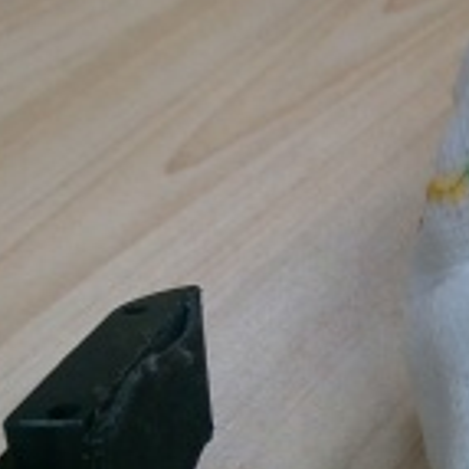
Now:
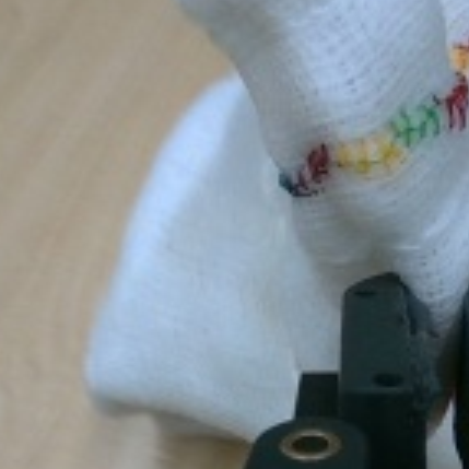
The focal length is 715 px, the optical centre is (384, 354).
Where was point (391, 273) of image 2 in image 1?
moved
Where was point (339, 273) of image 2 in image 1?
moved
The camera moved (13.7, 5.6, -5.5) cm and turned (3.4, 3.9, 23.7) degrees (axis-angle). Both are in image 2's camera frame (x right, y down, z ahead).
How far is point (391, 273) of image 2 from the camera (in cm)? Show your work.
In image 1: it moved, so can't triangulate
Depth ≈ 9.9 cm
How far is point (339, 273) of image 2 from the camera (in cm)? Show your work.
In image 1: it moved, so can't triangulate
Depth ≈ 10.2 cm
